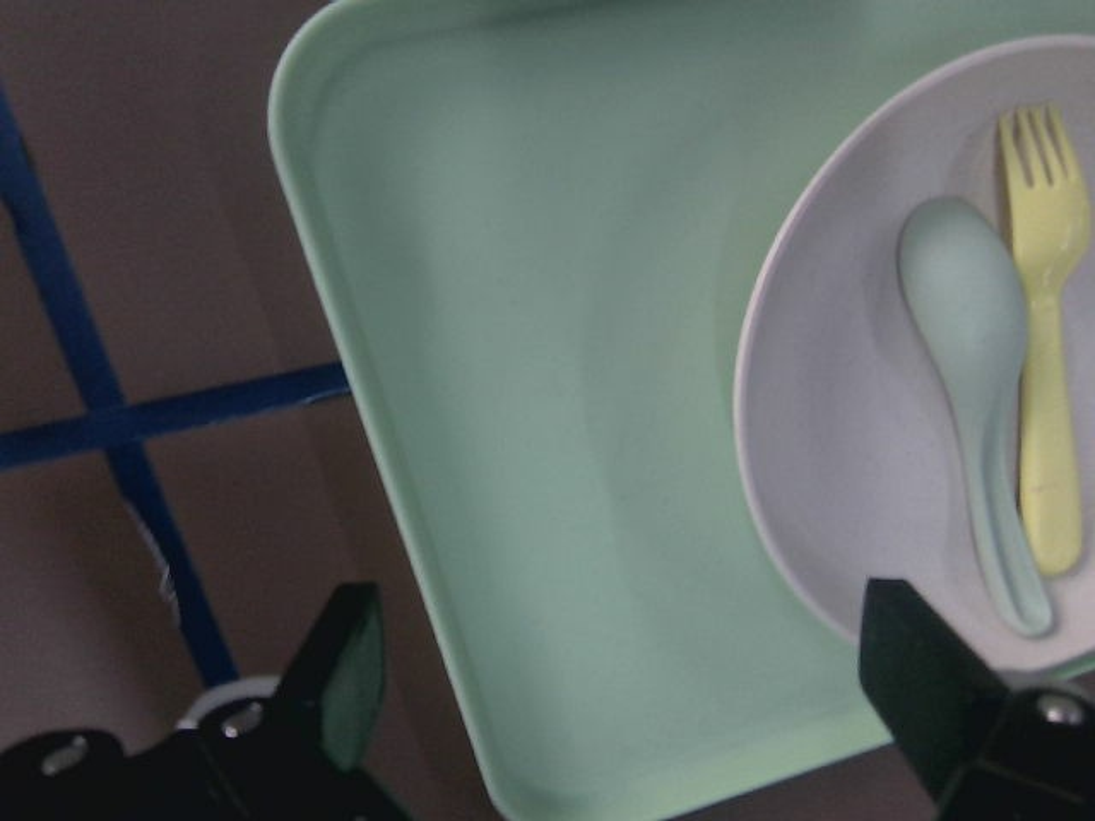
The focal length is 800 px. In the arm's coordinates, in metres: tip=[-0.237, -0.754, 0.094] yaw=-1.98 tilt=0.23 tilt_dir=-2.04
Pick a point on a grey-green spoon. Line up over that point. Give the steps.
Grey-green spoon: at (960, 281)
Where the gripper would land: (544, 481)
Gap right in the image: about 0.120 m
Gap up in the image: about 0.056 m
Image right, in the arm's axes = (cos(yaw), sin(yaw)) = (cos(-1.98), sin(-1.98)) = (-0.398, -0.917)
Image up, in the arm's axes = (-sin(yaw), cos(yaw)) = (0.917, -0.398)
Move = gap right * image right + gap up * image up = 0.120 * (-0.398, -0.917) + 0.056 * (0.917, -0.398) = (0.004, -0.132) m
Goal = tip + move = (-0.237, -0.754) + (0.004, -0.132) = (-0.233, -0.886) m
Length of the move = sqrt(0.004^2 + (-0.132)^2) = 0.132 m
Lined up before the move (within 0.02 m)? 0.132 >= 0.02, so no
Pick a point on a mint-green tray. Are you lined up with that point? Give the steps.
Mint-green tray: at (541, 195)
Where the gripper would land: (544, 481)
Gap right in the image: about 0.001 m
Gap up in the image: about 0.081 m
Image right, in the arm's axes = (cos(yaw), sin(yaw)) = (cos(-1.98), sin(-1.98)) = (-0.398, -0.917)
Image up, in the arm's axes = (-sin(yaw), cos(yaw)) = (0.917, -0.398)
Move = gap right * image right + gap up * image up = 0.001 * (-0.398, -0.917) + 0.081 * (0.917, -0.398) = (0.074, -0.033) m
Goal = tip + move = (-0.237, -0.754) + (0.074, -0.033) = (-0.163, -0.787) m
Length of the move = sqrt(0.074^2 + (-0.033)^2) = 0.081 m
Lined up (within 0.02 m)? 0.081 >= 0.02, so no
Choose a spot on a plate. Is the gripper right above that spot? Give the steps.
Plate: at (846, 431)
Where the gripper would land: (544, 481)
Gap right in the image: about 0.094 m
Gap up in the image: about 0.010 m
Image right, in the arm's axes = (cos(yaw), sin(yaw)) = (cos(-1.98), sin(-1.98)) = (-0.398, -0.917)
Image up, in the arm's axes = (-sin(yaw), cos(yaw)) = (0.917, -0.398)
Move = gap right * image right + gap up * image up = 0.094 * (-0.398, -0.917) + 0.010 * (0.917, -0.398) = (-0.028, -0.090) m
Goal = tip + move = (-0.237, -0.754) + (-0.028, -0.090) = (-0.265, -0.844) m
Length of the move = sqrt((-0.028)^2 + (-0.090)^2) = 0.094 m
Lined up (within 0.02 m)? 0.094 >= 0.02, so no
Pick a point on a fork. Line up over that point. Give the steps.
Fork: at (1047, 192)
Where the gripper would land: (544, 481)
Gap right in the image: about 0.147 m
Gap up in the image: about 0.081 m
Image right, in the arm's axes = (cos(yaw), sin(yaw)) = (cos(-1.98), sin(-1.98)) = (-0.398, -0.917)
Image up, in the arm's axes = (-sin(yaw), cos(yaw)) = (0.917, -0.398)
Move = gap right * image right + gap up * image up = 0.147 * (-0.398, -0.917) + 0.081 * (0.917, -0.398) = (0.016, -0.167) m
Goal = tip + move = (-0.237, -0.754) + (0.016, -0.167) = (-0.221, -0.921) m
Length of the move = sqrt(0.016^2 + (-0.167)^2) = 0.168 m
Lined up before the move (within 0.02 m)? 0.168 >= 0.02, so no
